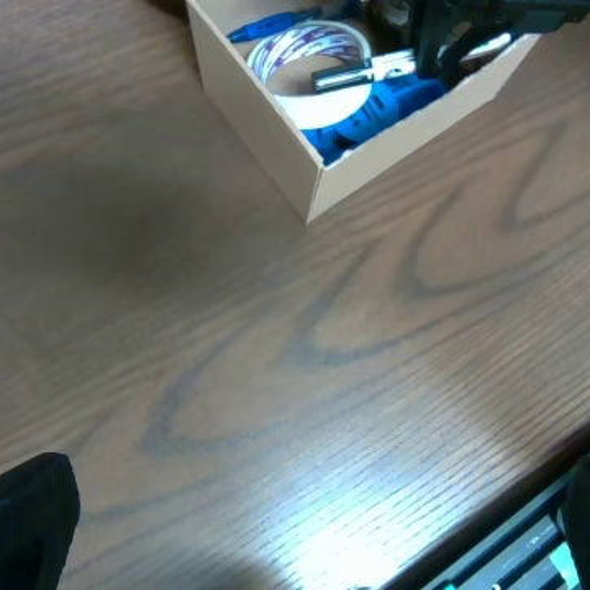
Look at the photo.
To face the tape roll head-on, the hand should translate 0.2cm right and 7.0cm up.
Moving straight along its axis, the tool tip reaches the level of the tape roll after 37.5cm.
